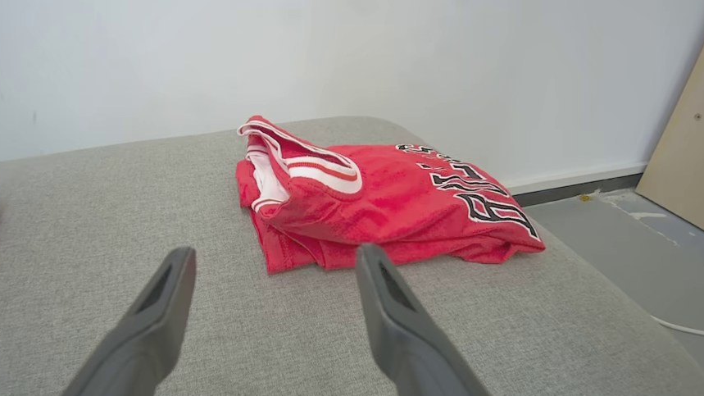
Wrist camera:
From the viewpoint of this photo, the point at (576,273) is 301 millimetres away.
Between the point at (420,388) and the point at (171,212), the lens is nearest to the point at (420,388).
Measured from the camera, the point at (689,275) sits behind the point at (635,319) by 548 millimetres.
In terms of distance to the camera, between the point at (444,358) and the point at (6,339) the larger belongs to the point at (6,339).
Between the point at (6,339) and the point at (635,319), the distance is 384 millimetres.
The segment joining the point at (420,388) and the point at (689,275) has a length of 974 millimetres.
